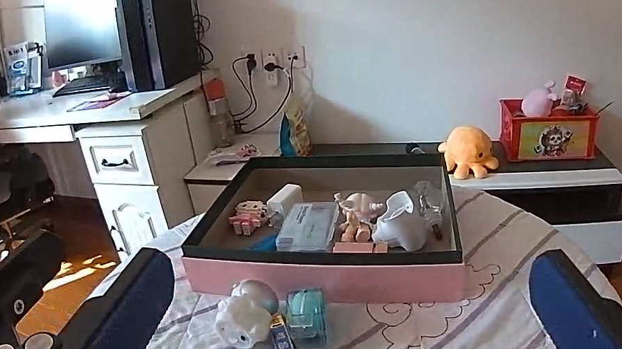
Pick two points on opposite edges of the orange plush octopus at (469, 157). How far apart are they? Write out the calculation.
Physical size ≈ 17.4 cm
Edges: (458, 126), (477, 178)
Size in the image = √((477 - 458)² + (178 - 126)²) = 55 px
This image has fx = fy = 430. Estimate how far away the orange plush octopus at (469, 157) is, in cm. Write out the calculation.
Depth = focal length × physical size / size in the image = 430 × 17.4 / 55 = 136.0 cm
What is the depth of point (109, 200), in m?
1.291
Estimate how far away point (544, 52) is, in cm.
143.9
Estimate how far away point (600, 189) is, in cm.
117.4
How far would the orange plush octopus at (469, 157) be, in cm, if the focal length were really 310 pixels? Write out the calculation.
Depth = focal length × physical size / size in the image = 310 × 17.4 / 55 = 98.1 cm
